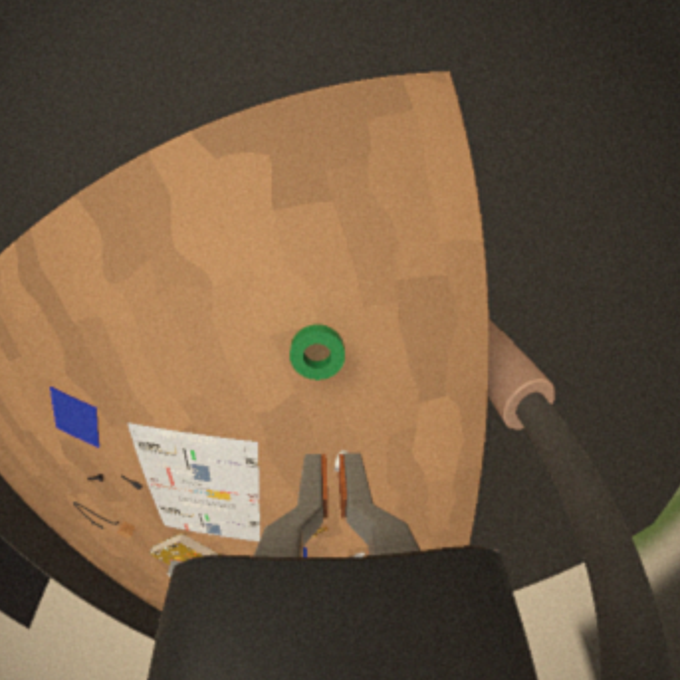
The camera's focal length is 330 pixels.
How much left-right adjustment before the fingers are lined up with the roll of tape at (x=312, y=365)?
1.0 centimeters left
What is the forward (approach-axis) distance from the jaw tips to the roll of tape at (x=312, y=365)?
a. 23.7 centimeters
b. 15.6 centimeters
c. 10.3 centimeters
a
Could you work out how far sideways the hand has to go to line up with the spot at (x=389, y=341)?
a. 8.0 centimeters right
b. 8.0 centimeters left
a
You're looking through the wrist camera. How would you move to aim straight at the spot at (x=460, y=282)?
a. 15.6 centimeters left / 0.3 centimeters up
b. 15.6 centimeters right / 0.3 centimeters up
b
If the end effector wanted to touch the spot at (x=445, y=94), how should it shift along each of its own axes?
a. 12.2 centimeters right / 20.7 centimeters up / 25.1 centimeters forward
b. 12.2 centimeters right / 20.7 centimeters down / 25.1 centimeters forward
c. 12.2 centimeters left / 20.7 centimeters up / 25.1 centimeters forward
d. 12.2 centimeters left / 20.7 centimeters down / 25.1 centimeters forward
a
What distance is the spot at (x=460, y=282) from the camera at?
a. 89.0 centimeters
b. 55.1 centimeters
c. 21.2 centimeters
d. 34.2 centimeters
d
